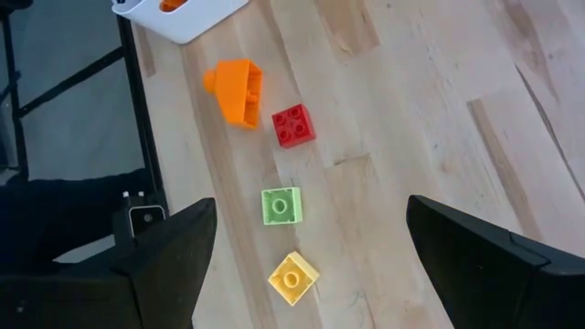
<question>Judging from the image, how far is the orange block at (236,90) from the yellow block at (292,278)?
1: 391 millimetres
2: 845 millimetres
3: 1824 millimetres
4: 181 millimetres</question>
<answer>4</answer>
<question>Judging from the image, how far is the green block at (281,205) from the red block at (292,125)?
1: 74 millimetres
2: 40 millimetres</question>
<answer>1</answer>
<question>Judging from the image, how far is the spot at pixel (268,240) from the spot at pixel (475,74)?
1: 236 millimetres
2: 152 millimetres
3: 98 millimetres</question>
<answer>1</answer>
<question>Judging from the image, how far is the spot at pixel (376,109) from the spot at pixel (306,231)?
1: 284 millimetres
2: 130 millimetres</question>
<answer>2</answer>
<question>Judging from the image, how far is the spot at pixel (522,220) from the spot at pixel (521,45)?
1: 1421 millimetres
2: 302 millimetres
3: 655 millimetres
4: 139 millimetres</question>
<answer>4</answer>
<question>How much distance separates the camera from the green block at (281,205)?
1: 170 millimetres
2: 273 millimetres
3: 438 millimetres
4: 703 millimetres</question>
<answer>2</answer>
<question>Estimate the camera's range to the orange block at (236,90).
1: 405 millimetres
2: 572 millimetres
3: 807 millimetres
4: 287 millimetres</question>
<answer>4</answer>
